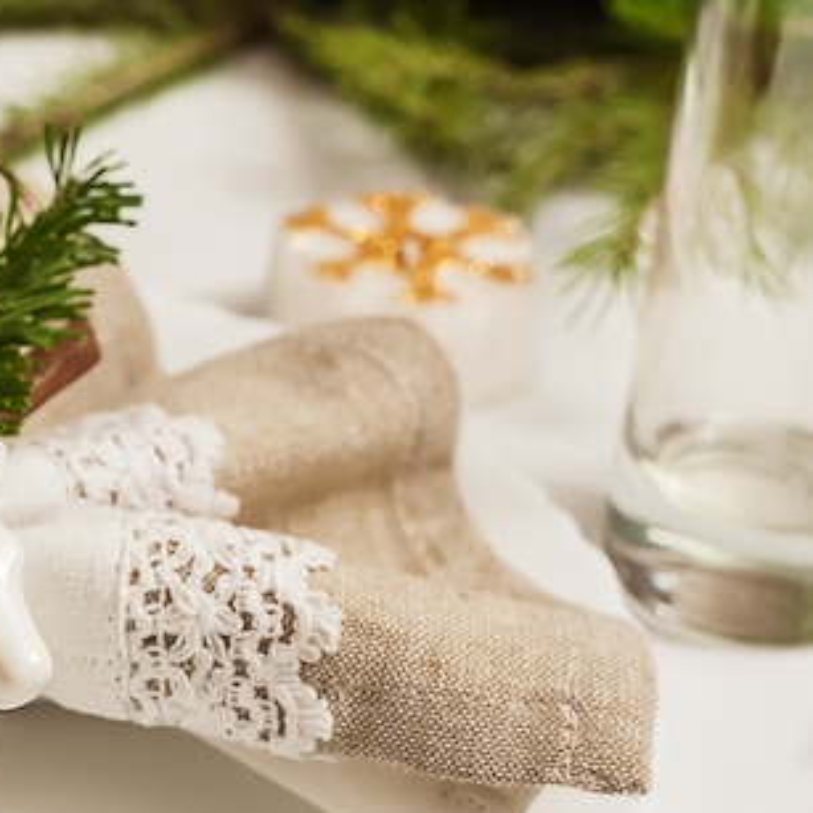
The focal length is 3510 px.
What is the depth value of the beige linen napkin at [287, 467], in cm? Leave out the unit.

49.4

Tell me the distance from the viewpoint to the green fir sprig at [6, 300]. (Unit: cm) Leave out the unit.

46.7

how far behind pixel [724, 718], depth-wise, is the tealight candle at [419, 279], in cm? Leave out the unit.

8.6

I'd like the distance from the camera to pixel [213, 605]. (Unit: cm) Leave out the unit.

44.3

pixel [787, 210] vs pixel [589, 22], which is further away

pixel [589, 22]

